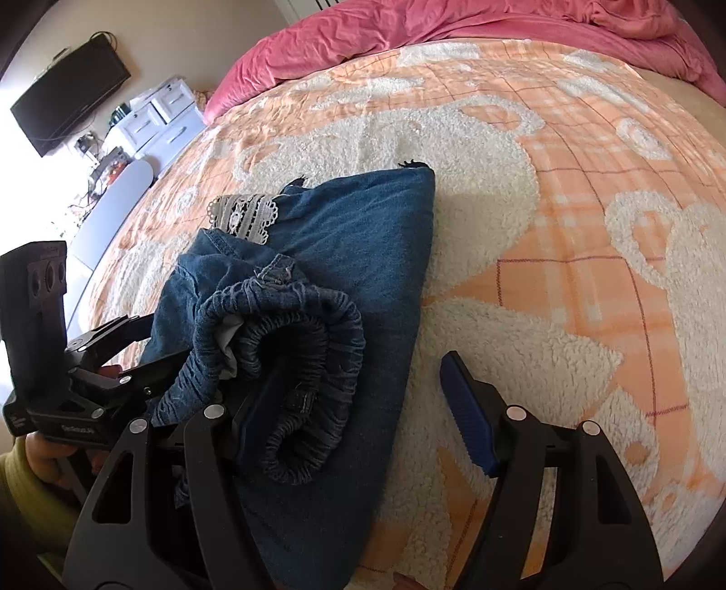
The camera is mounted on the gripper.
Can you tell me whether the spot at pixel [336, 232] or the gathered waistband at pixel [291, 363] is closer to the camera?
The gathered waistband at pixel [291, 363].
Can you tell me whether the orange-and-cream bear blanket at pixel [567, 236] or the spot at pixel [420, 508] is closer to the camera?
The spot at pixel [420, 508].
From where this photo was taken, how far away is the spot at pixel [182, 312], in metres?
Around 0.141 metres.
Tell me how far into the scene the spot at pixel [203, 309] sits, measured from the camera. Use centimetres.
Around 8.5 centimetres.
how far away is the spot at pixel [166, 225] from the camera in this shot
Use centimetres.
Around 34.8 centimetres.
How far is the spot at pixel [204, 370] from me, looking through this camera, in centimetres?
Around 8.7 centimetres.
